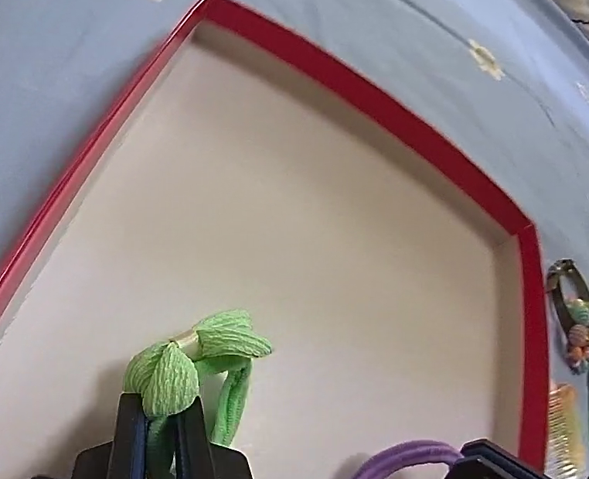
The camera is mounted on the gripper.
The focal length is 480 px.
lens-to-spot at x=296, y=202 distance: 191 mm
farther of the spot at x=308, y=239 and the spot at x=250, y=405: the spot at x=308, y=239
camera depth of the spot at x=153, y=258: 146 mm
the spot at x=113, y=289 depth from viewpoint: 134 mm
point-to-point distance the spot at x=308, y=239–the spot at x=153, y=258: 64 mm
the spot at x=157, y=227 depth: 152 mm
